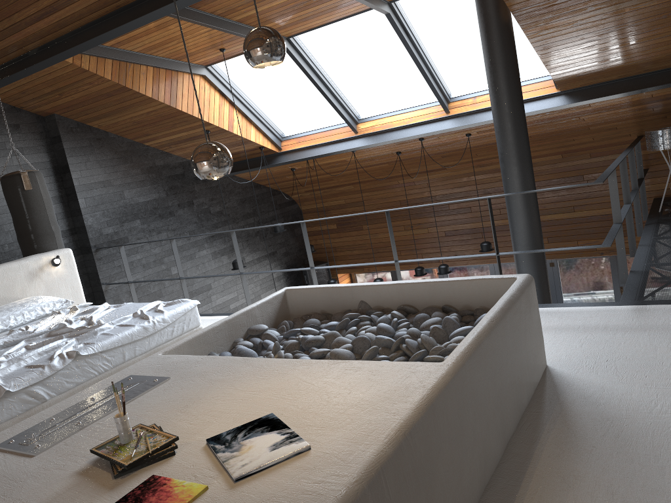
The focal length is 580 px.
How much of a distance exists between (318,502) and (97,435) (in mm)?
1185

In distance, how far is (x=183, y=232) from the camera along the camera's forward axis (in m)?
8.66

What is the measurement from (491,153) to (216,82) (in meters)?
4.02

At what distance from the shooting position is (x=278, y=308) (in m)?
4.24

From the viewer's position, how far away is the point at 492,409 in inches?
102

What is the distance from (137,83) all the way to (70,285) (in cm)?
237

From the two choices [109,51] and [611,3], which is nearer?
[611,3]

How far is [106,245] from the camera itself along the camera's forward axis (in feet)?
24.8

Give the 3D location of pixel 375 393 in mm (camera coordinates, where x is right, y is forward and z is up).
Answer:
(150, 2197, -541)

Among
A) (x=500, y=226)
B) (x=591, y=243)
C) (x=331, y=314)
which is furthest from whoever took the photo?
(x=500, y=226)

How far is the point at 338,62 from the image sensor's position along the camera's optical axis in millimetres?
6988

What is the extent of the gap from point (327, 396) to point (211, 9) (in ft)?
14.6

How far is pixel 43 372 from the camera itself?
332 centimetres

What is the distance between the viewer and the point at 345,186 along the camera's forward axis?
404 inches

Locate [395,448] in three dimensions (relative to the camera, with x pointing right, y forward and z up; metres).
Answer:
(0.19, 1.83, -0.62)

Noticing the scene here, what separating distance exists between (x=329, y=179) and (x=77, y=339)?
665 centimetres

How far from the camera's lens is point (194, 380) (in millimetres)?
2754

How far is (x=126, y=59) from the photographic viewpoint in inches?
249

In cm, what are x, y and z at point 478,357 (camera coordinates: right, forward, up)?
(62, 252, -46)

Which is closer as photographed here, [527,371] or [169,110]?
[527,371]

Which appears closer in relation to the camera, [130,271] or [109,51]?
[109,51]

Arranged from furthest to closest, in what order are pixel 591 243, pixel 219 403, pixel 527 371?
pixel 591 243, pixel 527 371, pixel 219 403

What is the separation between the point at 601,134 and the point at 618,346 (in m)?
5.01
